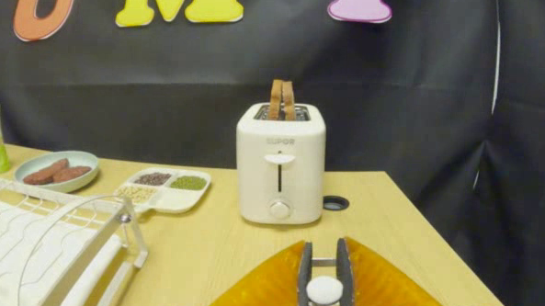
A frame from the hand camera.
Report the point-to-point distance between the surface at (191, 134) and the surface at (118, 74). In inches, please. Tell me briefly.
About 10.7 in apart.

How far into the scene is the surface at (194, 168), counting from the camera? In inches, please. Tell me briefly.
Around 25.8 in.

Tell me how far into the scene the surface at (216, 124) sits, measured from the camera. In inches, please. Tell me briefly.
27.9 in, roughly.

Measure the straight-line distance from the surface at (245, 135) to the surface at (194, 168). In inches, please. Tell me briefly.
It's about 12.7 in.

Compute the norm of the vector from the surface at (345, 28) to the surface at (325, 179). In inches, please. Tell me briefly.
I get 16.4 in.

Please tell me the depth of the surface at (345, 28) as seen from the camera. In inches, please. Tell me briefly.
It's about 25.2 in away.

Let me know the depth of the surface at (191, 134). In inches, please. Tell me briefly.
Roughly 28.2 in from the viewpoint.

